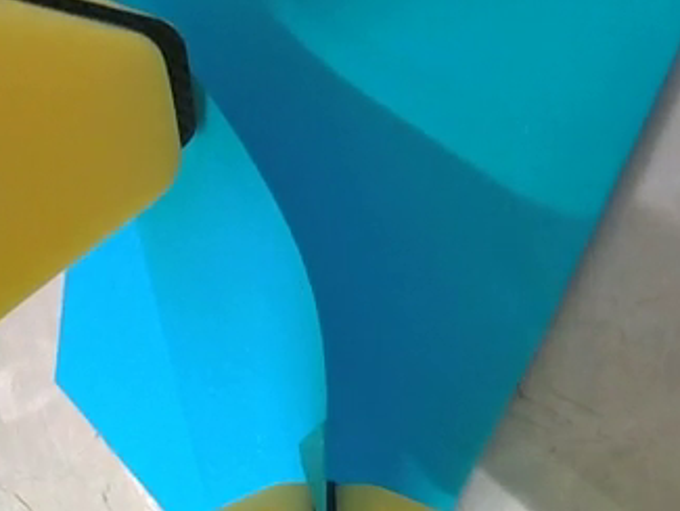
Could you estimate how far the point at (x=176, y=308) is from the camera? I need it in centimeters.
Approx. 14.0 centimeters
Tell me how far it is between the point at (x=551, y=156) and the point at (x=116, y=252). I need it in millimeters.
Approx. 91 millimeters
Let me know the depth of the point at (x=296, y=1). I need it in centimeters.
Approx. 10.5 centimeters
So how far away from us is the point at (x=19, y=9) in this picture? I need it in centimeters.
Approx. 6.7 centimeters
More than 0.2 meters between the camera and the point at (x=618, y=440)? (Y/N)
N
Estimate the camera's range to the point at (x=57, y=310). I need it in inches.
Approx. 6.9 inches
